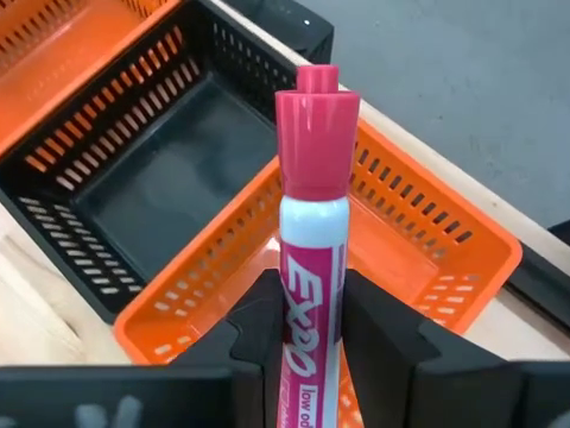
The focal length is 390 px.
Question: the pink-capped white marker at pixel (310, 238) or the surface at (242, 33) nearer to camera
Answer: The pink-capped white marker at pixel (310, 238) is nearer.

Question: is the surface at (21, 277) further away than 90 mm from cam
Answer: Yes.

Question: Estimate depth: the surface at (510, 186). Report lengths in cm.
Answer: Somewhere near 109.7 cm.

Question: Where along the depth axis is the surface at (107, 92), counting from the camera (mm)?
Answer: 215 mm, roughly.

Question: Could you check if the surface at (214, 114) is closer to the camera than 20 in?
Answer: Yes.

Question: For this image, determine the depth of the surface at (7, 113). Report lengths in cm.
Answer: About 25.9 cm from the camera.

